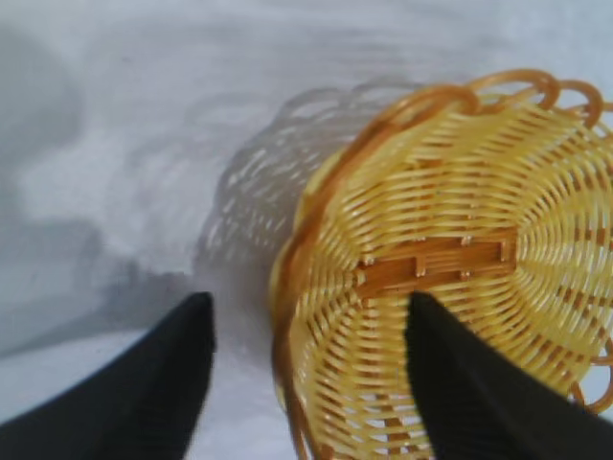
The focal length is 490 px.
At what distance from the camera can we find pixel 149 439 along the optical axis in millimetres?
80

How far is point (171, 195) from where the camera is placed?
0.460ft

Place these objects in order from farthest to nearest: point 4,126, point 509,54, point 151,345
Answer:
point 509,54
point 4,126
point 151,345

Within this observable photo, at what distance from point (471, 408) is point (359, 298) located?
0.280 feet

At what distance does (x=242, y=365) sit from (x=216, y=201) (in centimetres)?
5.3

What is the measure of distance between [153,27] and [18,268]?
7.1cm

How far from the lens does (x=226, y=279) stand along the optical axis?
0.497ft

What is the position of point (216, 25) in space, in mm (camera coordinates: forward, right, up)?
(143, -27, 55)

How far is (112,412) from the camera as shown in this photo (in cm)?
7.2

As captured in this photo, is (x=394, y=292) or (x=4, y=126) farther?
(x=394, y=292)

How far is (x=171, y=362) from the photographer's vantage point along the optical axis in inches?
3.61

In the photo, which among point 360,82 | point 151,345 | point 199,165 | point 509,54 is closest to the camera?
point 151,345

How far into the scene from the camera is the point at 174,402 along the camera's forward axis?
3.70 inches

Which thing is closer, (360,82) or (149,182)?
(149,182)

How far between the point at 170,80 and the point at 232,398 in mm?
98

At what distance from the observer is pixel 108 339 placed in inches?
5.31

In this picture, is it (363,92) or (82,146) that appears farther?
(363,92)

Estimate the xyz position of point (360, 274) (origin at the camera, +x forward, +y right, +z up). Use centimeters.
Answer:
(16.6, 1.6, -1.9)

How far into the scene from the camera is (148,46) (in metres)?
0.134

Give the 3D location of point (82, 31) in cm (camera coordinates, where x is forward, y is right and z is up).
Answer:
(12.5, -5.8, 4.7)

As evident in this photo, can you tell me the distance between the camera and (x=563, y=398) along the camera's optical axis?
0.257ft

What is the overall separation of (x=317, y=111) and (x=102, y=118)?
66 millimetres
